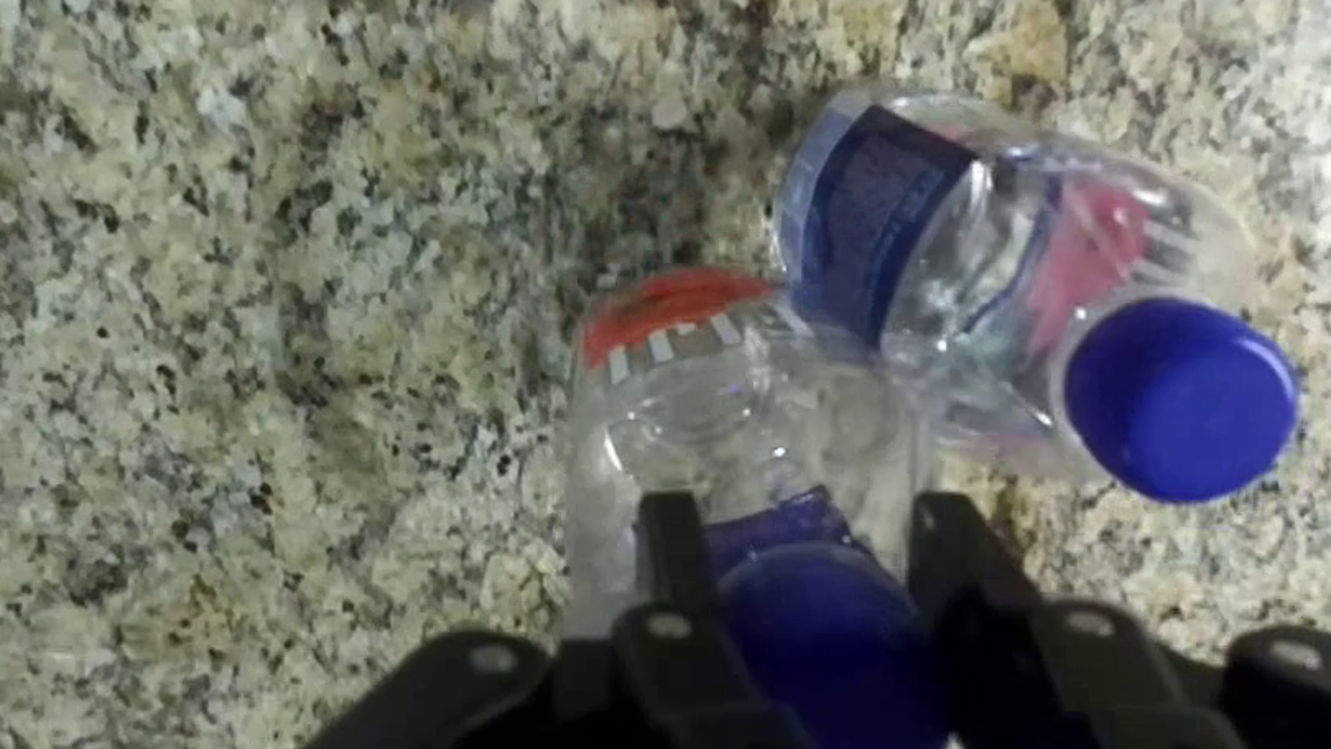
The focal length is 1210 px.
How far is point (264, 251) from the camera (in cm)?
34.5
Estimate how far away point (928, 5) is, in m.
0.328
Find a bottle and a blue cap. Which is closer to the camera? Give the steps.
Bottle: at (1032, 269), depth ≈ 21.3 cm
Blue cap: at (1178, 381), depth ≈ 18.4 cm
Compare the depths: 18.4 < 21.3
Closer: blue cap
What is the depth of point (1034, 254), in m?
0.214
